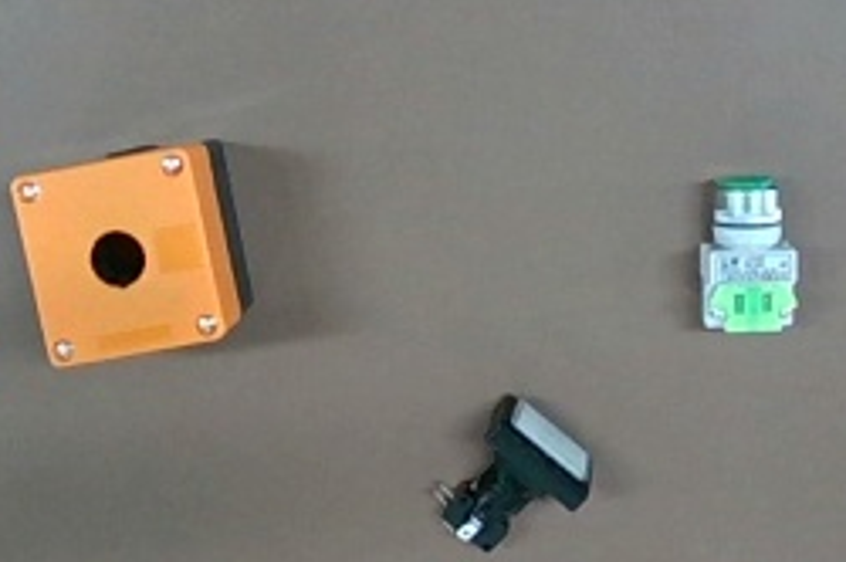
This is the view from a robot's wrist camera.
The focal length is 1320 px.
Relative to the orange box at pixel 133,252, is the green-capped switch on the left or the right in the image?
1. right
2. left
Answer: 1. right
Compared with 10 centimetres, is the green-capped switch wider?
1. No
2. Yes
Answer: 1. No
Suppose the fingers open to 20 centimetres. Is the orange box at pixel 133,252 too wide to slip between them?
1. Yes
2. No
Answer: 2. No
